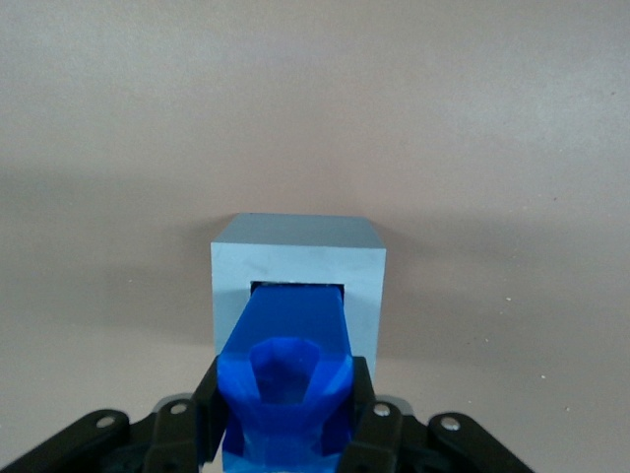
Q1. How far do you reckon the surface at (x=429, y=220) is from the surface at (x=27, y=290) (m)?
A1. 0.301 m

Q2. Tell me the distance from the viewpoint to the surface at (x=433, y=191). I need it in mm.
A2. 268 mm

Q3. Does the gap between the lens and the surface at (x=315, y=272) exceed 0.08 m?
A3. Yes

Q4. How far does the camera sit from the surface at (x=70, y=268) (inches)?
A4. 10.8 in

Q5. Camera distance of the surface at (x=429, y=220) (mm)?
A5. 273 mm

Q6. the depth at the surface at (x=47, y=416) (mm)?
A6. 306 mm

